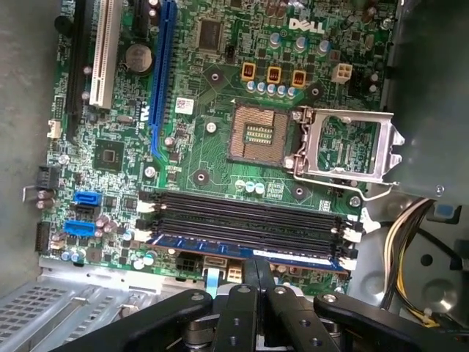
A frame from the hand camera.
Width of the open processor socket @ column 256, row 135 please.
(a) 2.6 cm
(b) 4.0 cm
b
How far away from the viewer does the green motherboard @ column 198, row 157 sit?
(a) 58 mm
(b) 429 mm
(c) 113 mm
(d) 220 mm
d
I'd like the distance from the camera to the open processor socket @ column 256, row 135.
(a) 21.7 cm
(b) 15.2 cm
a
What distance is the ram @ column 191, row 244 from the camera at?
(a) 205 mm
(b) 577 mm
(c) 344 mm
a
